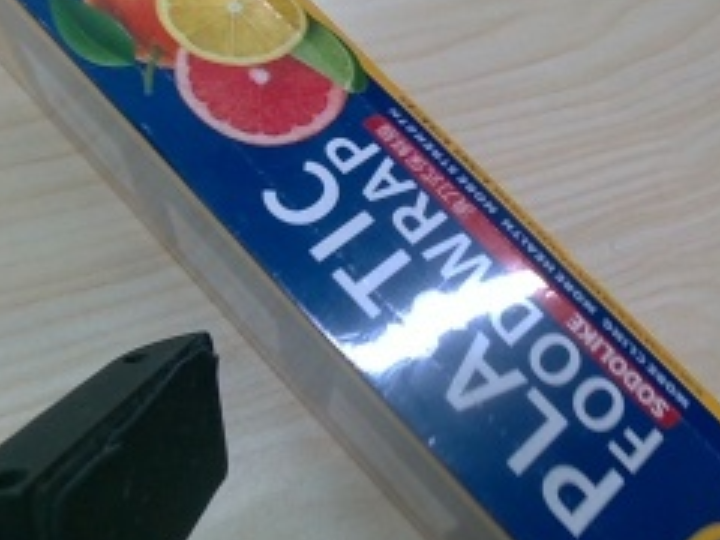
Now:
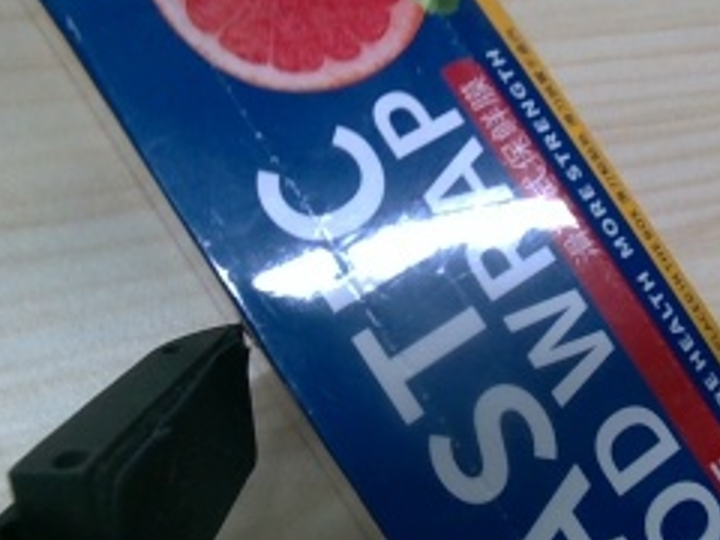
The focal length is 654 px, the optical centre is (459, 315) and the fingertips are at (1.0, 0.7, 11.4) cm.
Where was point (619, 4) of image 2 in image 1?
[494, 86]
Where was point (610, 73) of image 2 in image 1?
[495, 132]
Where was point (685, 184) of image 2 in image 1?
[564, 200]
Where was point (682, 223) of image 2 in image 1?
[566, 226]
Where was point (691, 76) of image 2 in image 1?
[554, 126]
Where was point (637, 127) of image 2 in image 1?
[520, 165]
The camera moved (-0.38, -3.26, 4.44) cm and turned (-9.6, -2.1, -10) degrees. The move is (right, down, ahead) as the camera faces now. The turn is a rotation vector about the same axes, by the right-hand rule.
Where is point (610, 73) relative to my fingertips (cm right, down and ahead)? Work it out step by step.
In image 1: (495, 132)
Lens distortion: small
Without the rotation = (495, 132) rotated by (9.6, 2.1, 10) degrees = (565, 19)
Parallax in y = 19 - 73 = -54 px
Pixels from centre = 19 - 315 = -296 px
Depth = (focal length * move down - pixels from centre * move ahead) / parallax = (654 * (-3.26) - (-296) * 4.44) / (-54) = (-2132.04 - (-1314.24)) / (-54) = -817.8 / (-54) = 15.1 cm
Right of the camera = (x - centre x) * depth / focal length = (610 - 459) * 15.1 / 654 = 3.5 cm
Down from the camera = (y - centre y) * depth / focal length = (73 - 315) * 15.1 / 654 = -5.6 cm
Offset = (right, down, depth) - fingertips = (3.5, -5.6, 15.1) - (1.0, 0.7, 11.4) = (2.5, -6.3, 3.7) cm
If I closed now, would that point be between the fingertips? no
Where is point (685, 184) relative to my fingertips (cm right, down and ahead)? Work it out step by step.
In image 1: (564, 200)
Lens distortion: small
Without the rotation = (564, 200) rotated by (9.6, 2.1, 10) degrees = (623, 105)
Parallax in y = 105 - 184 = -79 px
Pixels from centre = 105 - 315 = -210 px
Depth = (focal length * move down - pixels from centre * move ahead) / parallax = (654 * (-3.26) - (-210) * 4.44) / (-79) = (-2132.04 - (-932.4)) / (-79) = -1199.64 / (-79) = 15.2 cm
Right of the camera = (x - centre x) * depth / focal length = (685 - 459) * 15.2 / 654 = 5.3 cm
Down from the camera = (y - centre y) * depth / focal length = (184 - 315) * 15.2 / 654 = -3.0 cm
Offset = (right, down, depth) - fingertips = (5.3, -3.0, 15.2) - (1.0, 0.7, 11.4) = (4.3, -3.7, 3.8) cm
If I closed now, would that point be between the fingertips? no
